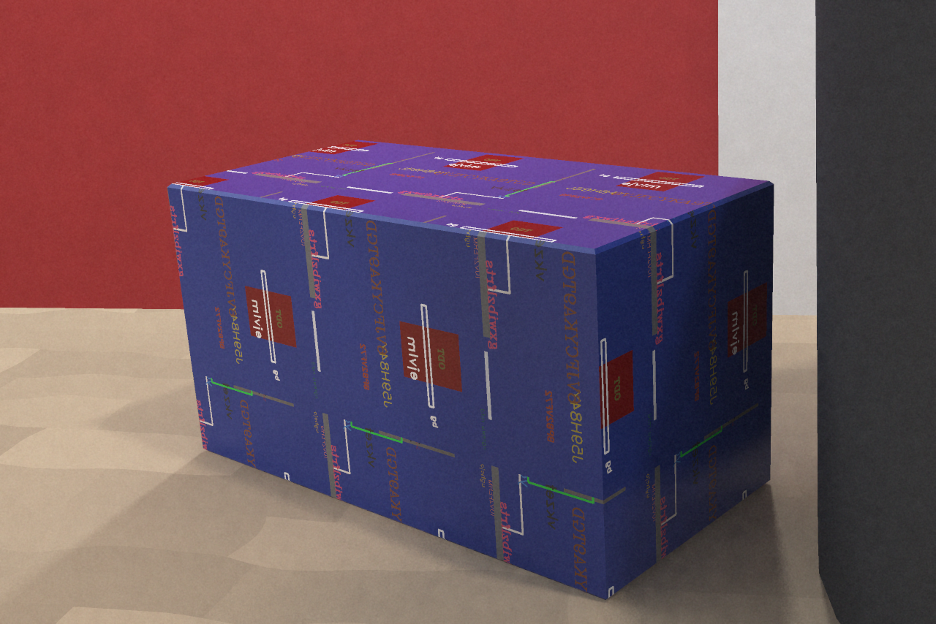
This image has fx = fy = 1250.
How far is the box at pixel [488, 344] located from point [168, 266]?
roughly 103.8 inches
Quick one: the box at pixel [488, 344] nearer the lens than point [265, 271]? Write 1 for yes and 0 for no.
1
how far between point [174, 337] and point [265, 271]
They're about 5.6 inches apart.
How much farther off is point [174, 337] than point [487, 354]?
My estimate is 6.8 inches.
